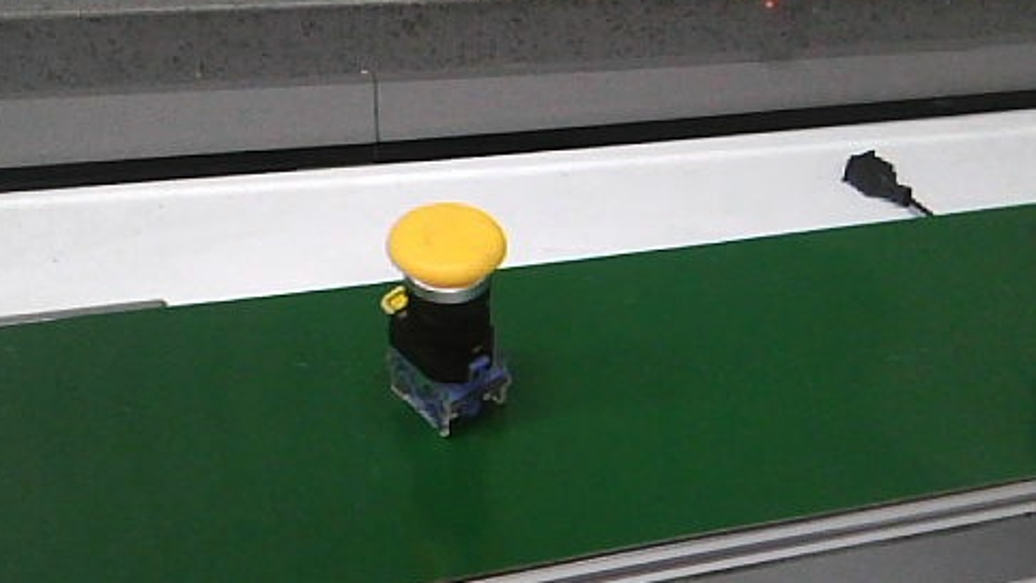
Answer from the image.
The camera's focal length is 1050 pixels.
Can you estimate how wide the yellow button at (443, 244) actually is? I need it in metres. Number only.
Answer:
0.04
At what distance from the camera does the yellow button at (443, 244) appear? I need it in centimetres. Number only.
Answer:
32
